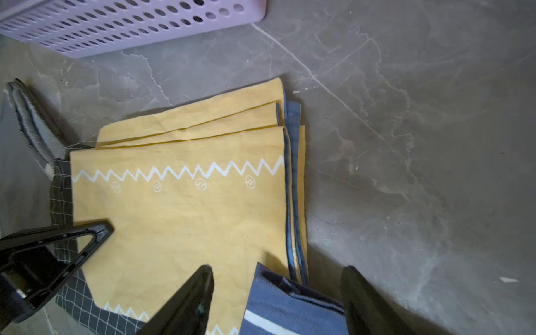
In the image from the wrist camera, what shift lines the gripper up on the blue striped pillowcase @ 290,307?
Shift 11 millimetres right and 59 millimetres down.
Please estimate how far the blue striped pillowcase @ 290,307 lies ahead of the gripper tips along its pointing axis.
About 18 millimetres along the axis.
